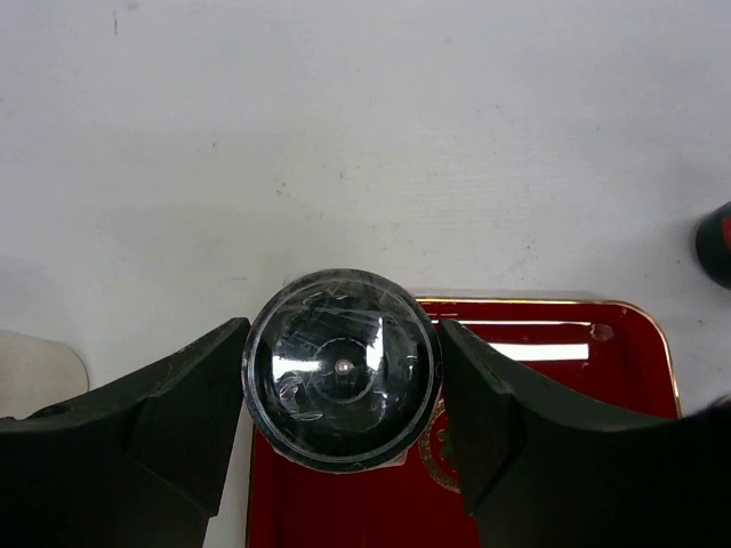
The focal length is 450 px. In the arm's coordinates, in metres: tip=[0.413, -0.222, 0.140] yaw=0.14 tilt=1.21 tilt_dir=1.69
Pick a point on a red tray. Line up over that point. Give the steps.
Red tray: at (605, 348)
Where the gripper would land: (342, 329)
Offset right in the picture ~ 0.168 m
Offset up in the picture ~ 0.017 m (measured in the arm's xy plane; from this camera angle, the point appears below the landing spot)
Picture right, in the arm's axes = (cos(yaw), sin(yaw)) = (cos(0.14), sin(0.14)) = (0.990, 0.140)
Picture up, in the arm's axes = (-sin(yaw), cos(yaw)) = (-0.140, 0.990)
Move = offset right * picture right + offset up * picture up = 0.168 * (0.990, 0.140) + 0.017 * (-0.140, 0.990) = (0.164, 0.040) m
New position = tip + move = (0.413, -0.222) + (0.164, 0.040) = (0.577, -0.182) m
Length of the move = sqrt(0.164**2 + 0.040**2) = 0.169 m
Lined up already (within 0.02 m)? 0.169 >= 0.02, so no
